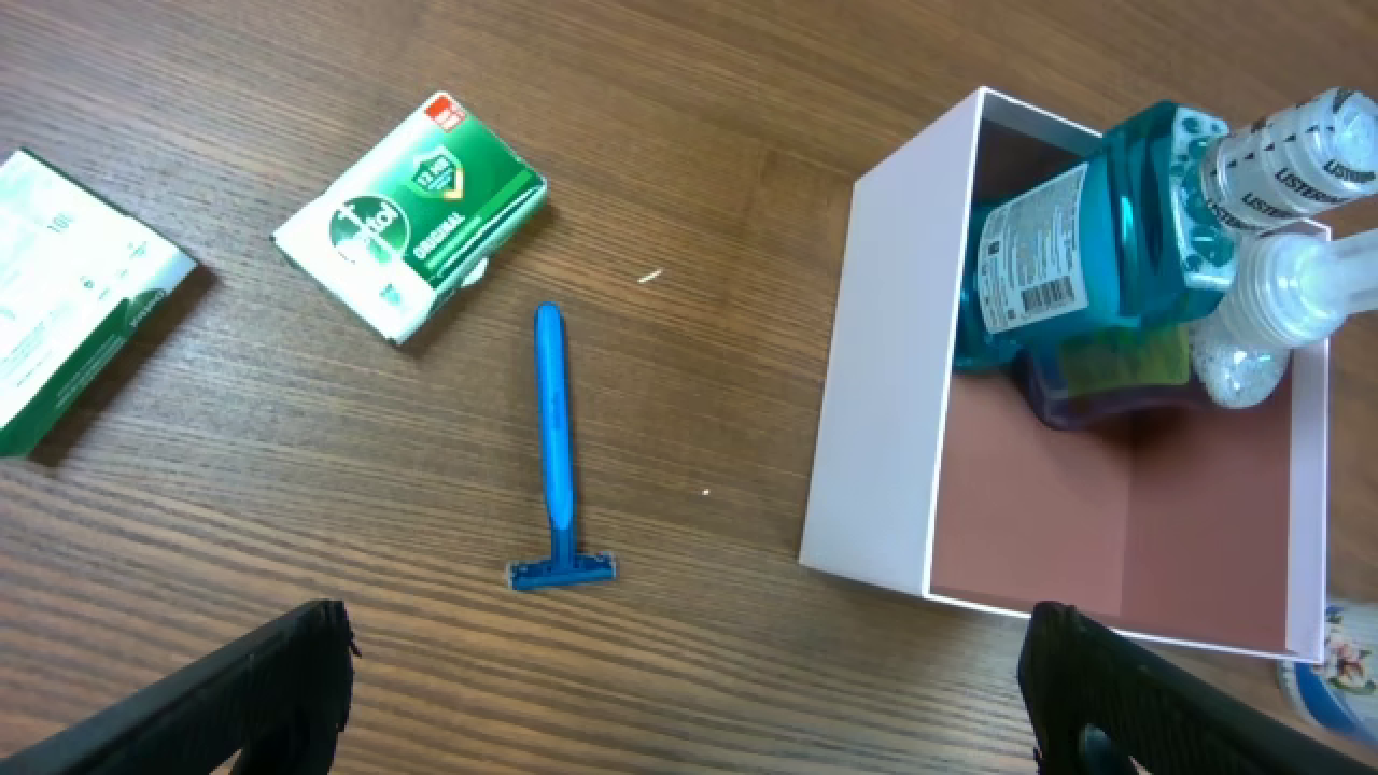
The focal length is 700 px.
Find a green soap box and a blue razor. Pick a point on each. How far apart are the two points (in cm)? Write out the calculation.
Green soap box: at (395, 237), depth ≈ 25.5 cm
Blue razor: at (571, 569), depth ≈ 27.6 cm
Difference across the image ≈ 14.1 cm
Depth difference = 27.6 - 25.5 = 2.1 cm
Distance = √(difference across the image² + depth difference²) = √(14.1² + 2.1²) = 14.3 cm
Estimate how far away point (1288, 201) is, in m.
0.199
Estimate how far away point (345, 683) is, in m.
0.095
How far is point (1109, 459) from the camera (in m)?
0.374
